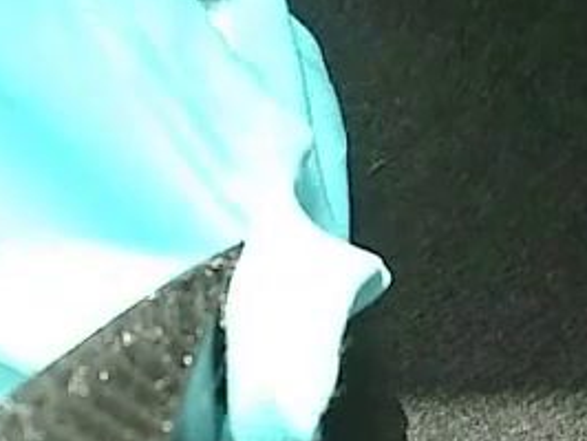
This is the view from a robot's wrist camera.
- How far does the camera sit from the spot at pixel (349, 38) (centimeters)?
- About 21.2 cm
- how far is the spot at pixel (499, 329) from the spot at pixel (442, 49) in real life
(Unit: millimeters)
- About 62 mm
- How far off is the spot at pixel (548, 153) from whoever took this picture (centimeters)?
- About 21.9 cm
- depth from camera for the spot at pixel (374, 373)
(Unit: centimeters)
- About 22.0 cm
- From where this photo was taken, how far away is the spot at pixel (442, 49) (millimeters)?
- About 215 mm
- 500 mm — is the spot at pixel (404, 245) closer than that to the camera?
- Yes
